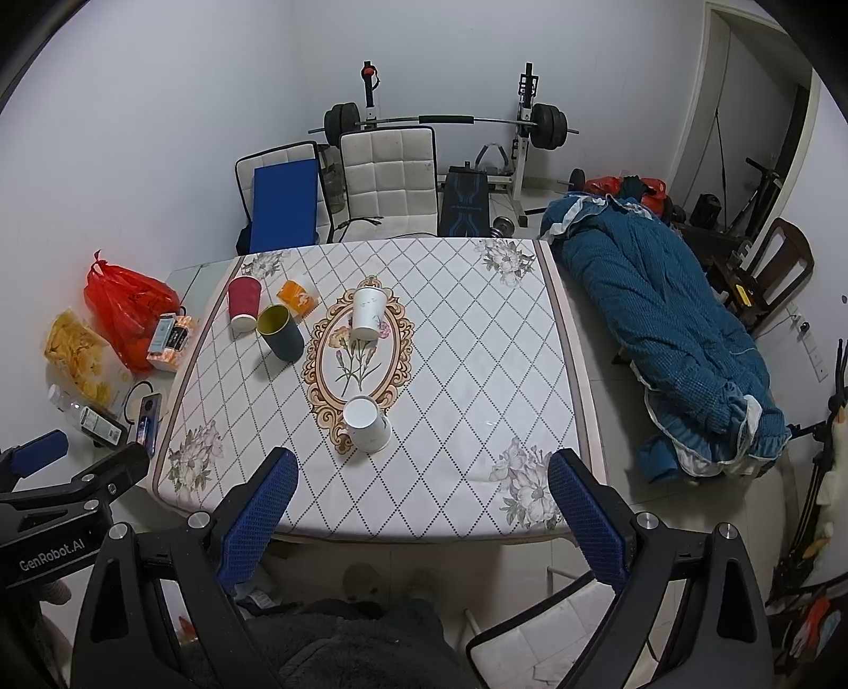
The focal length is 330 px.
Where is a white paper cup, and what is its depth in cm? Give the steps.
Location: (369, 300)
Endpoints: (365, 340), (371, 286)
Apparent size = √((371 − 365)² + (340 − 286)²) = 54 px
Real size ≈ 10.5 cm
Distance from the camera = focal length × real size / apparent size = 330 × 10.5 / 54 = 64.2 cm
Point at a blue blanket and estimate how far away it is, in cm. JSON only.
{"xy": [702, 371], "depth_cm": 82.4}
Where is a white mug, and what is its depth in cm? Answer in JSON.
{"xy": [369, 429], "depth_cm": 45.9}
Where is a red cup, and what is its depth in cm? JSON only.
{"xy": [243, 290], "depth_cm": 64.2}
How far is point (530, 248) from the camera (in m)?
0.771
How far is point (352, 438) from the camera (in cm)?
49.0
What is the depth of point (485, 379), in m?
0.580
